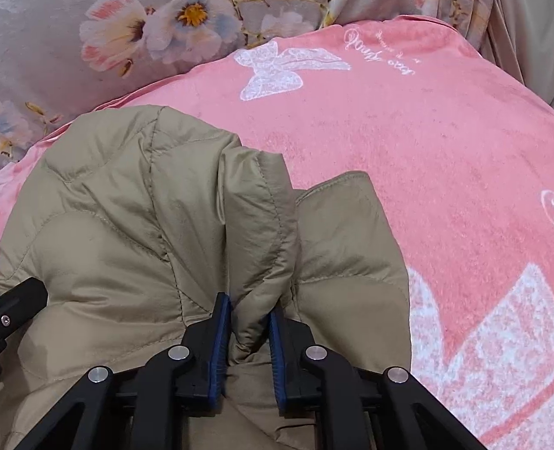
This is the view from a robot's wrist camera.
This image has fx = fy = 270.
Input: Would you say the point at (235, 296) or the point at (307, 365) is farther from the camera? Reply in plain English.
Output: Checking the point at (235, 296) against the point at (307, 365), the farther from the camera turns out to be the point at (235, 296).
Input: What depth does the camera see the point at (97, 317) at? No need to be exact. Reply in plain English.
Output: The point at (97, 317) lies at roughly 4 inches from the camera.
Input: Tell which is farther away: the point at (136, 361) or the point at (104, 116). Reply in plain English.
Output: Given the point at (136, 361) and the point at (104, 116), the farther one from the lens is the point at (104, 116).
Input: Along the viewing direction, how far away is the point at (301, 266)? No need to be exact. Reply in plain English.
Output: The estimated depth of the point at (301, 266) from the camera is 4 inches.
